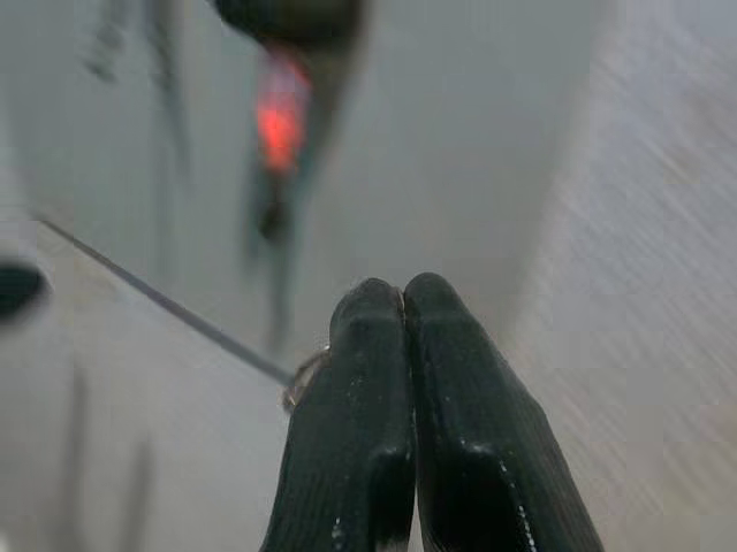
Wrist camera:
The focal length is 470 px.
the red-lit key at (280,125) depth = 0.126 m
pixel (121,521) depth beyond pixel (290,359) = 0.179 m
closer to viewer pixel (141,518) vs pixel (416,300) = Pixel (416,300)
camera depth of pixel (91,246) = 0.229 m
